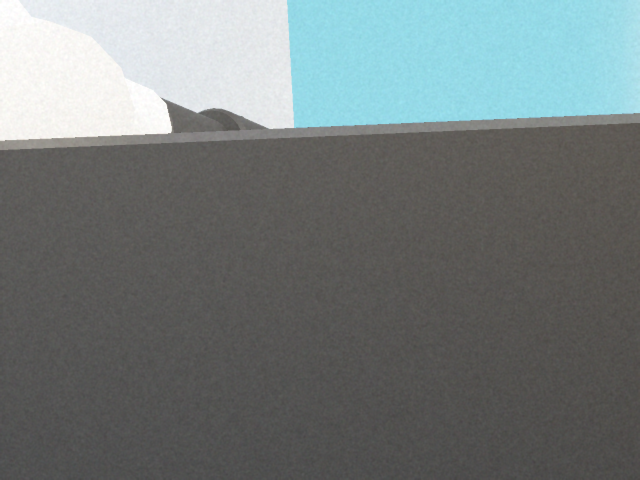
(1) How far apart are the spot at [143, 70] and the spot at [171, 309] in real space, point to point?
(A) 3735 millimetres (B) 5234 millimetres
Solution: B
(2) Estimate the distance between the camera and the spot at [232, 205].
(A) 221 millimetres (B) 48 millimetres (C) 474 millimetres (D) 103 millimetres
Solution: C
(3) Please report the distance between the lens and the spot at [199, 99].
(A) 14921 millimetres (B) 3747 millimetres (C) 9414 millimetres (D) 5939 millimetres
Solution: D
